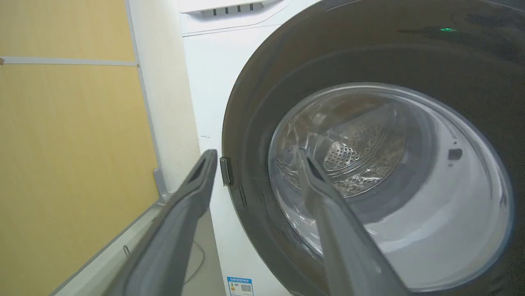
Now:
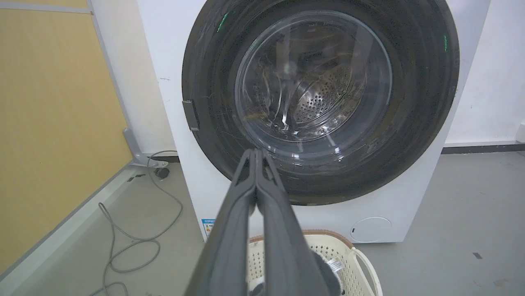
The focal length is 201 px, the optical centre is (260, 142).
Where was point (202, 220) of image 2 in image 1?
[228, 278]
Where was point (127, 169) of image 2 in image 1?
[152, 209]
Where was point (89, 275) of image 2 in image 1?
out of view
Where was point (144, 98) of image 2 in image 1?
[175, 141]
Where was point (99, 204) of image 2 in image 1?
[124, 246]
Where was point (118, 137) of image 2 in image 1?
[147, 177]
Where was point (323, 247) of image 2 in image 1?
out of view
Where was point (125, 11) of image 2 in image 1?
[166, 64]
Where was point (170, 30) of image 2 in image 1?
[212, 92]
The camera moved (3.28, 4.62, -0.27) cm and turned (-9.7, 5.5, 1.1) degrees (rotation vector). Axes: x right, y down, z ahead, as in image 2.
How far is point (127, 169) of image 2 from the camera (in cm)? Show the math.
Match in image 1: (152, 209)
Lens distortion: small
Without the rotation = (152, 209) rotated by (9.7, -5.5, -1.1) degrees = (132, 178)
Disparity in y = 178 - 169 = 9 px, too small to triangulate
Estimated depth ≈ 104.7 cm
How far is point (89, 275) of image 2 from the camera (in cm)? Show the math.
Match in image 1: out of view, so can't triangulate
Estimated depth ≈ 60.0 cm
